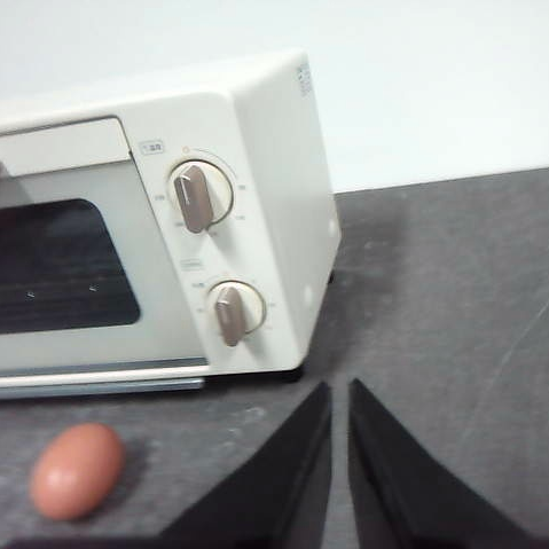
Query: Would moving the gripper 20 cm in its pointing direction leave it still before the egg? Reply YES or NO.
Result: NO
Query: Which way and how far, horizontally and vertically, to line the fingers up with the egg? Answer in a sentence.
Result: Go 14.3 cm left and 13.2 cm down.
